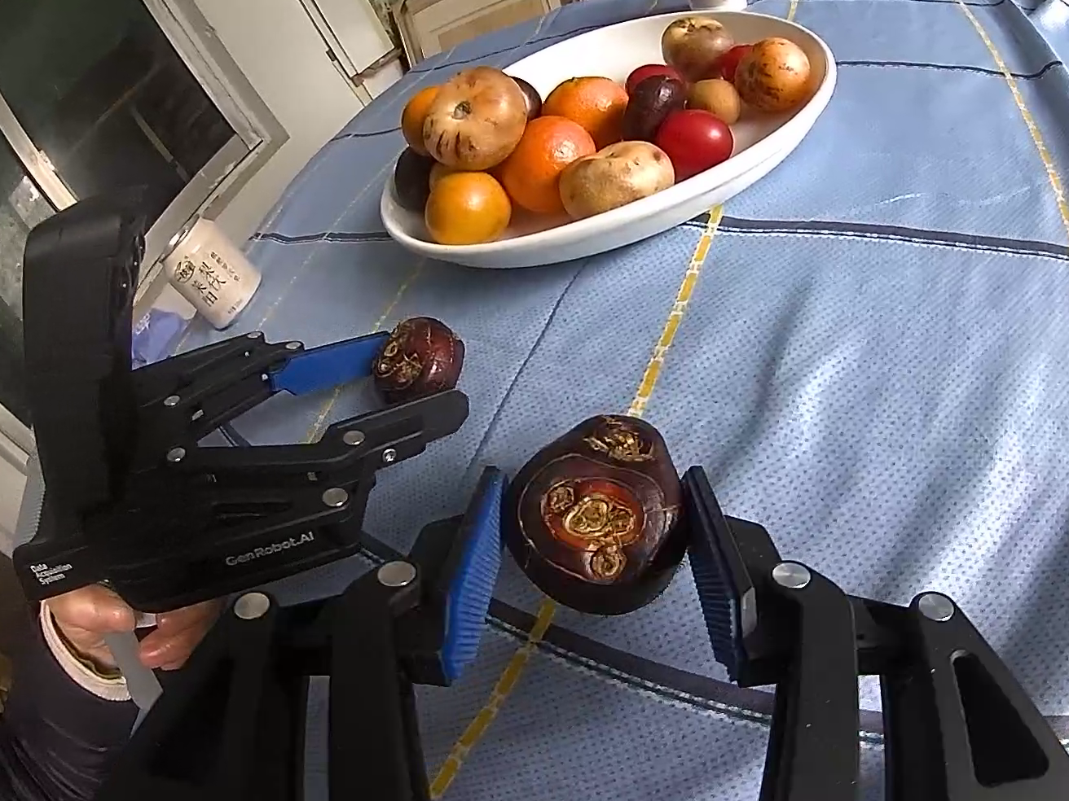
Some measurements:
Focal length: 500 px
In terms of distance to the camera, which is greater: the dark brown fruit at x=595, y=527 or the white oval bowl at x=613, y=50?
The white oval bowl.

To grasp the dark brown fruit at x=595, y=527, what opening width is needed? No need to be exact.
4 cm.

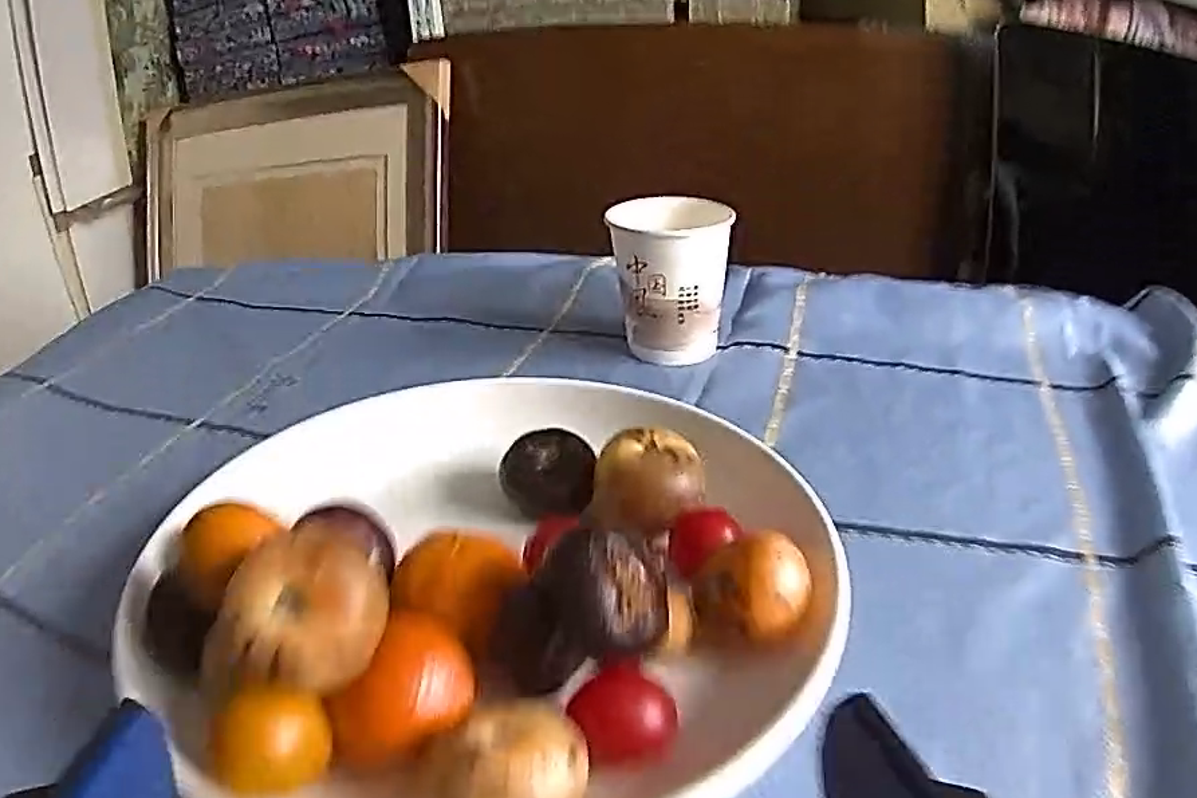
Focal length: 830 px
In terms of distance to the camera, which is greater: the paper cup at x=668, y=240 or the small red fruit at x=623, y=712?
The paper cup.

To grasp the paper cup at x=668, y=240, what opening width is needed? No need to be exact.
6 cm.

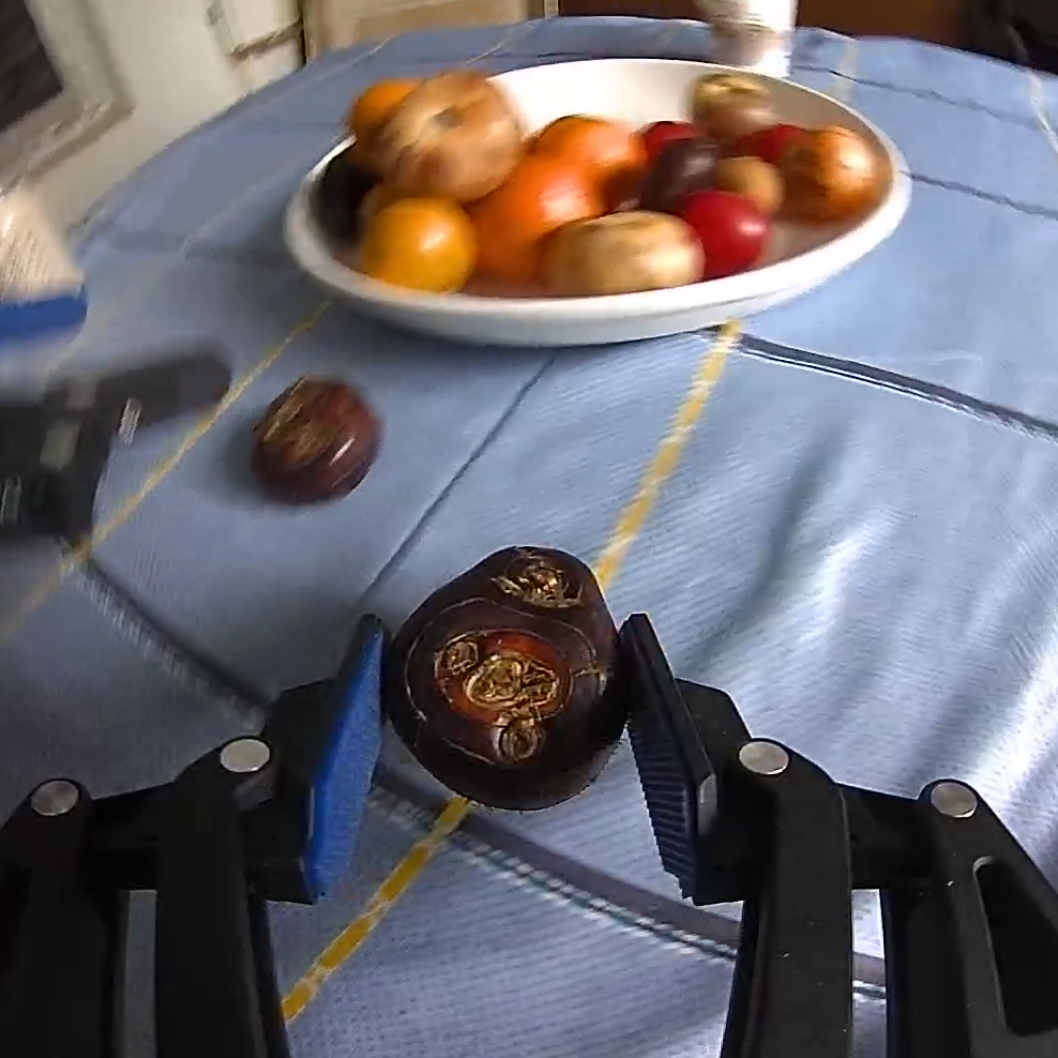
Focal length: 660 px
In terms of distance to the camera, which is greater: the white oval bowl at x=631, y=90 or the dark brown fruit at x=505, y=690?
The white oval bowl.

